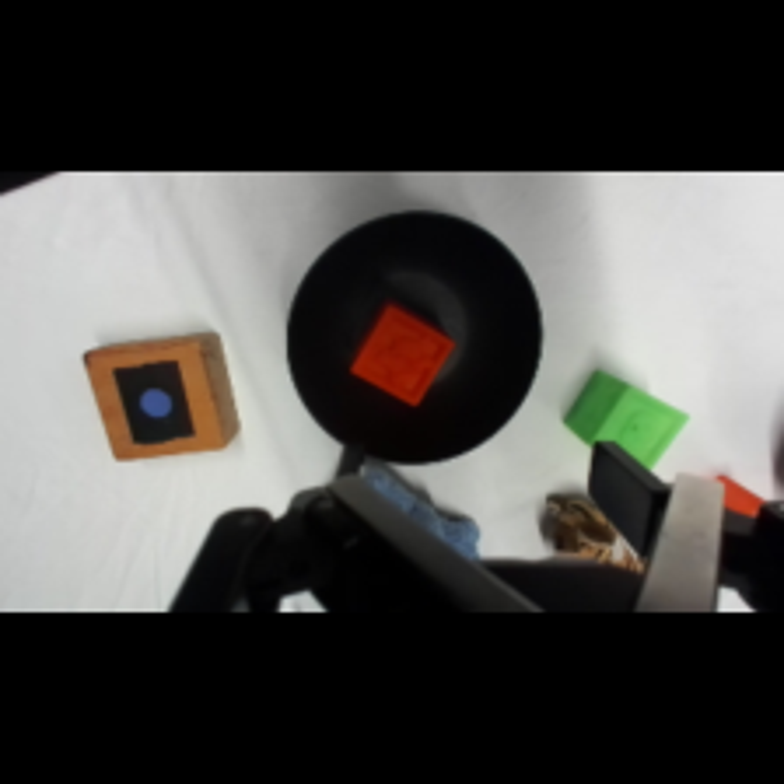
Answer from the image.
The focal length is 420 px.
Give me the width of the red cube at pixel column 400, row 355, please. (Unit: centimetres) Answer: approx. 5.5 centimetres
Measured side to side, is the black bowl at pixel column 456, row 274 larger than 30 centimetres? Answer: nope
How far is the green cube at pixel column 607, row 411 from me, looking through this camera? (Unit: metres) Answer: approx. 0.322 metres
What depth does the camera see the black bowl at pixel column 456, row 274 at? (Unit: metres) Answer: approx. 0.325 metres
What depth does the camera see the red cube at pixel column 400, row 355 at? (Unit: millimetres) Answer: approx. 299 millimetres
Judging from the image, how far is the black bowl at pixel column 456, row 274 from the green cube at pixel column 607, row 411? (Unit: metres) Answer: approx. 0.155 metres
